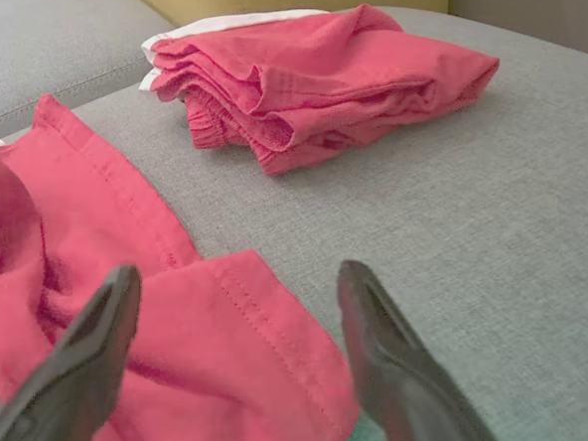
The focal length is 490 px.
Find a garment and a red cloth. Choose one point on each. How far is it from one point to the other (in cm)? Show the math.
Garment: at (299, 82), depth ≈ 21.8 cm
Red cloth: at (237, 410), depth ≈ 14.8 cm
Gap across the image ≈ 12.5 cm
Depth gap = 21.8 − 14.8 = 7.0 cm
Total distance = √(gap across the image² + depth gap²) = √(12.5² + 7.0²) = 14.3 cm
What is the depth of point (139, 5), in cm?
75.9
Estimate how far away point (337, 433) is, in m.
0.139
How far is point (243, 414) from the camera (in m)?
0.148
